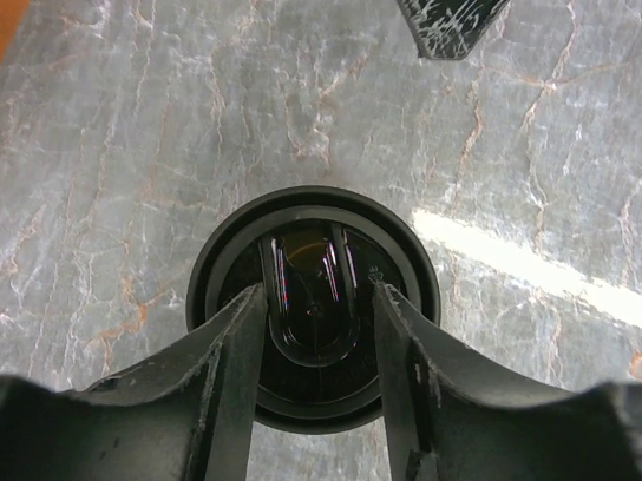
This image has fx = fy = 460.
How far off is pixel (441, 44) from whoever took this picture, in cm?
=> 11.3 cm
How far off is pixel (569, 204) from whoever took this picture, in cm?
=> 25.4 cm
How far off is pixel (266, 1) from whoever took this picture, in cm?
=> 27.7 cm
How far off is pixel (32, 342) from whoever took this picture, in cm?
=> 26.5 cm
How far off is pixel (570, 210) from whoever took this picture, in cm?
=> 25.3 cm
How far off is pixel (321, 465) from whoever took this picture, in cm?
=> 24.8 cm
